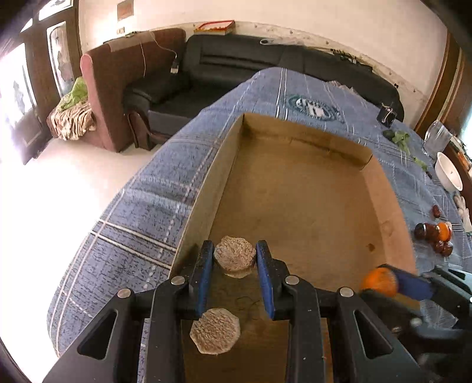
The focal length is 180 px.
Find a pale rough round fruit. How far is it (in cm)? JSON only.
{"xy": [235, 256], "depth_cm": 10.9}
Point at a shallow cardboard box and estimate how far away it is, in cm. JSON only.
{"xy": [310, 188], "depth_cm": 18.8}
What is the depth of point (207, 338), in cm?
7.7
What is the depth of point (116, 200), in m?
0.16
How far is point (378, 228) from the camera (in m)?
0.16
